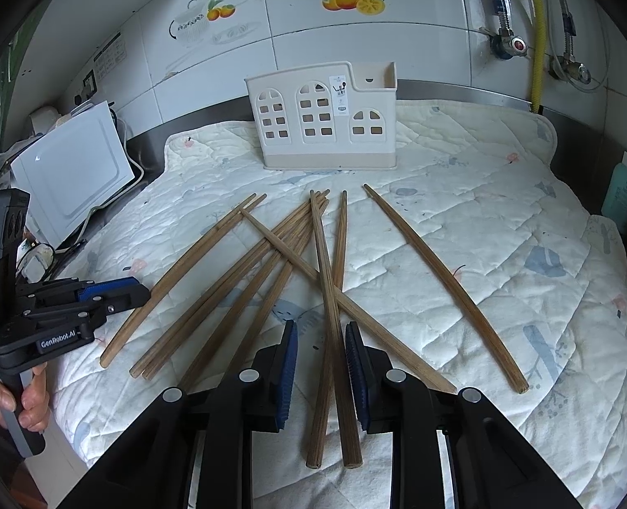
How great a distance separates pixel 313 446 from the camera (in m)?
0.09

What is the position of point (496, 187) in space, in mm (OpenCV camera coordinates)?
(220, -84, 242)

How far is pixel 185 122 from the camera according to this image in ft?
1.50

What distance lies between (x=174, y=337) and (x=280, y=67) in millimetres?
443

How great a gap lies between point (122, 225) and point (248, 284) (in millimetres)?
306

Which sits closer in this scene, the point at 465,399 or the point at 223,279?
the point at 465,399

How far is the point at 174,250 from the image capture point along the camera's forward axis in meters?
0.23

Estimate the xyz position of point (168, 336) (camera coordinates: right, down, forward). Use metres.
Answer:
(-0.102, 0.056, 0.151)

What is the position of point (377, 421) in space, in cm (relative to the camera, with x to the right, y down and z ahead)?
(1.8, 4.8, 5.9)

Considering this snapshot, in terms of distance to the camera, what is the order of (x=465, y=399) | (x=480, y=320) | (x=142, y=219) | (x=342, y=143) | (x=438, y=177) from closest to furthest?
1. (x=465, y=399)
2. (x=480, y=320)
3. (x=438, y=177)
4. (x=342, y=143)
5. (x=142, y=219)

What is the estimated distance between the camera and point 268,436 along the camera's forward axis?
0.10 meters

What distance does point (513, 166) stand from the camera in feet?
0.93

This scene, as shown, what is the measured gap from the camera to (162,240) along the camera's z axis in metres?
0.25

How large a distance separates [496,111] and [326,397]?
433mm

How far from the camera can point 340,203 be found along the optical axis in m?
0.25

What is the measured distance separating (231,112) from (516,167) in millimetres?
505

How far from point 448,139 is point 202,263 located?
1.243 ft

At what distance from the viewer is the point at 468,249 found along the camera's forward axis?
17.2cm

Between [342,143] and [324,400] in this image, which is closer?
[324,400]

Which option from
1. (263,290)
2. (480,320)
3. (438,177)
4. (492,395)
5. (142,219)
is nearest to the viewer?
(492,395)

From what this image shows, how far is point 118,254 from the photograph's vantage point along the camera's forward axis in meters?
0.25

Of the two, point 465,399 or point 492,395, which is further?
point 492,395

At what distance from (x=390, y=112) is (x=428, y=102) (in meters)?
0.12
